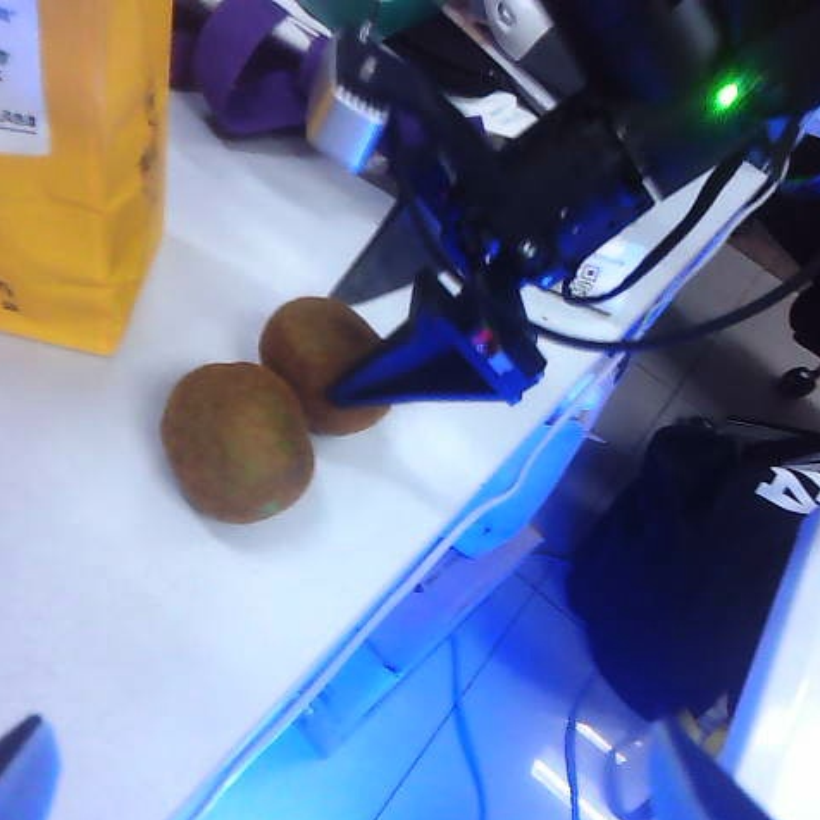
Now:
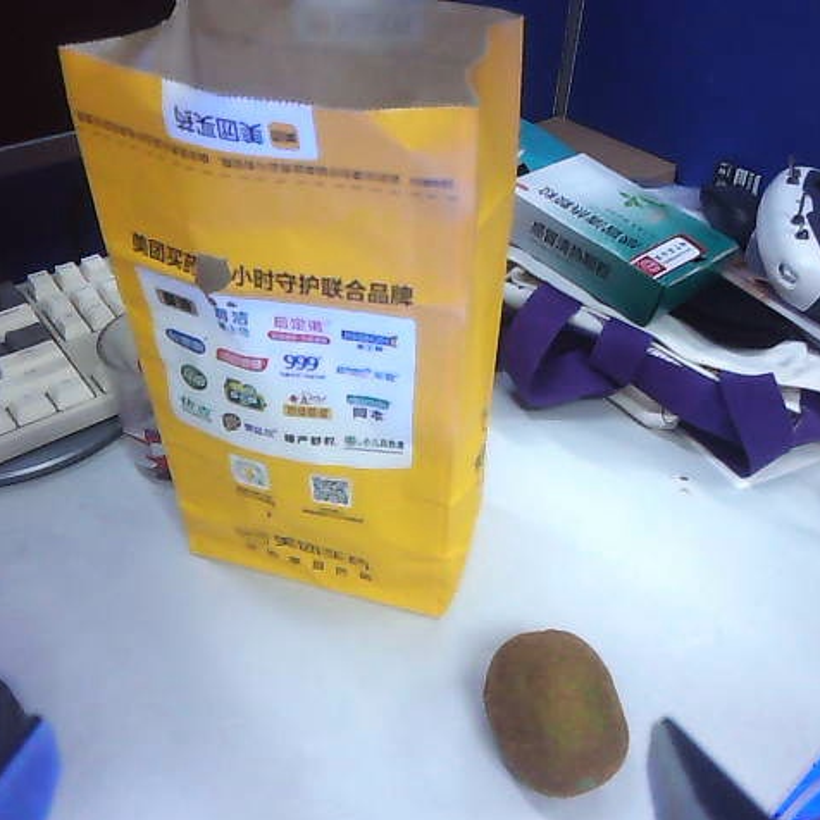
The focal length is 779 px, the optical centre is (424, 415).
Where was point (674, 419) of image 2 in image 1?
[384, 161]
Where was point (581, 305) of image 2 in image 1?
[287, 15]
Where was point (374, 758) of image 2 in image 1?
[25, 502]
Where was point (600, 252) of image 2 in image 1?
out of view
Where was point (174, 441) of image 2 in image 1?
out of view
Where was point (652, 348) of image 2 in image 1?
hidden
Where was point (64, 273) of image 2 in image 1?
out of view
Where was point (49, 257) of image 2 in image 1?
out of view
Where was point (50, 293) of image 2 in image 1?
out of view
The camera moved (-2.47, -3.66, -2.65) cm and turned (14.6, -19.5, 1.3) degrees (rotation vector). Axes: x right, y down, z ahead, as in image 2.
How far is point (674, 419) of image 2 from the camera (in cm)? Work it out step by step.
Same point in image 1: (384, 161)
Lens distortion: small
Corrected for the turn = (384, 161) rotated by (-14.6, 19.5, -1.3) degrees = (649, 362)
Disparity in y = 362 - 419 = -57 px
Pixels from centre = 362 - 415 = -53 px
Depth = (focal length * move down - pixels from centre * move ahead) / disparity = (779 * (-3.66) - (-53) * (-2.65)) / (-57) = (-2851.14 - 140.45) / (-57) = -2991.59 / (-57) = 52.5 cm
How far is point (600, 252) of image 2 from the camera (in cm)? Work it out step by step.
Same point in image 1: out of view, so can't triangulate
Depth ≈ 53.8 cm
